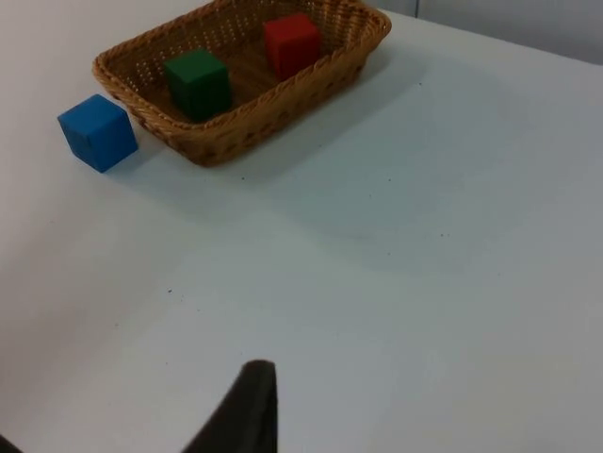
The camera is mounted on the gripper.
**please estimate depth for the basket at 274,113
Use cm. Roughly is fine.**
59 cm or so.

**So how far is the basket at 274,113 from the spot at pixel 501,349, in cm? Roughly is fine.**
Just about 32 cm.

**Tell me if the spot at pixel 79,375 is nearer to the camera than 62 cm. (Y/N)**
Y

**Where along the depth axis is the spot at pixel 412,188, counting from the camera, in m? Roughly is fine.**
The depth is 0.55 m.

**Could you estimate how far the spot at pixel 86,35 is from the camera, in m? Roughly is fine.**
0.77 m or so.

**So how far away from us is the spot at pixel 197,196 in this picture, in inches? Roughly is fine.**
Around 22 in.

